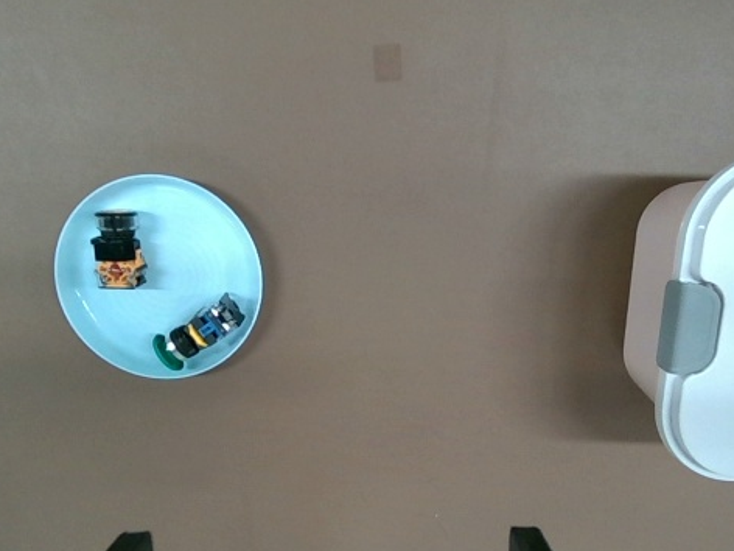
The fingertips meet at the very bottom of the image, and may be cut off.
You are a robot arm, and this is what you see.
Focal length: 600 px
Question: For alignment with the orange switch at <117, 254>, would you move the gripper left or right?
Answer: left

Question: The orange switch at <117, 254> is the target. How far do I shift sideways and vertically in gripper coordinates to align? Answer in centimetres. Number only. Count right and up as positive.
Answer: [-21.0, 8.3]

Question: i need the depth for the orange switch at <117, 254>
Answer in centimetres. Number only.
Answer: 51.5

